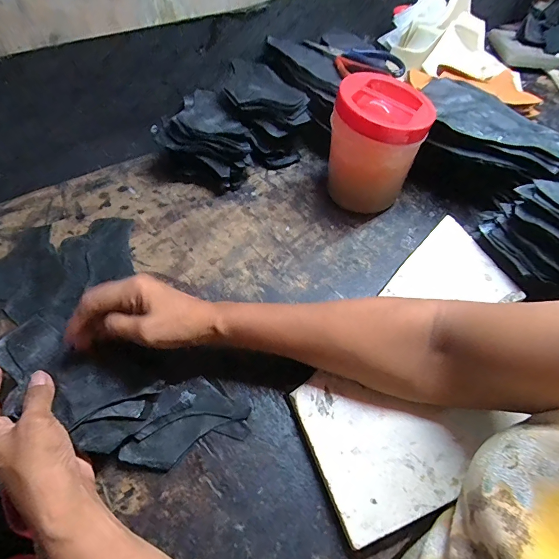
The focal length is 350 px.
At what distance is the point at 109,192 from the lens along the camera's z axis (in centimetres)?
53.5

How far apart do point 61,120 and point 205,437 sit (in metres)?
0.524

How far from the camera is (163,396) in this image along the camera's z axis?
1.136 ft

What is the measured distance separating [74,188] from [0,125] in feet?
0.418

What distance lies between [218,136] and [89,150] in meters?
0.256

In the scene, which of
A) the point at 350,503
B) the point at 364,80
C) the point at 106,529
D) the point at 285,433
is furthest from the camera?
the point at 364,80

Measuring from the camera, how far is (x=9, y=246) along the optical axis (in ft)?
1.539

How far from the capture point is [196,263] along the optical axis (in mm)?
459

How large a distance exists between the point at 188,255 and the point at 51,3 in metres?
0.367

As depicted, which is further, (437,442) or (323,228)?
(323,228)

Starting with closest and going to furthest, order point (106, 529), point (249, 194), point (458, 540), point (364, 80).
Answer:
point (458, 540)
point (106, 529)
point (364, 80)
point (249, 194)

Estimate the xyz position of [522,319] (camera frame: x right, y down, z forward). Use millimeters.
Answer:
(172, 29, 248)

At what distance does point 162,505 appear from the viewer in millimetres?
302

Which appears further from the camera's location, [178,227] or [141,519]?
[178,227]

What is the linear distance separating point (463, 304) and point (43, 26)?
613mm

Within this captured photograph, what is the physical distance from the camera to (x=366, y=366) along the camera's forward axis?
31.1 centimetres

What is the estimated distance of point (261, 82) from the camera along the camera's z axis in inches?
21.04

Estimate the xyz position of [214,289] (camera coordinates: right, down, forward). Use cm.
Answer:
(-8.0, 1.2, 43.4)

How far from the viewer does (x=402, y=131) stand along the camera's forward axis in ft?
1.324

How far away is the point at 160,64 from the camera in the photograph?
0.562 m

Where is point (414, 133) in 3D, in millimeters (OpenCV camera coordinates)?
(157, -170, 409)

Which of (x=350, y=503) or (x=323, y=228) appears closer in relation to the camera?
(x=350, y=503)

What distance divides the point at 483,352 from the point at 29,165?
675mm
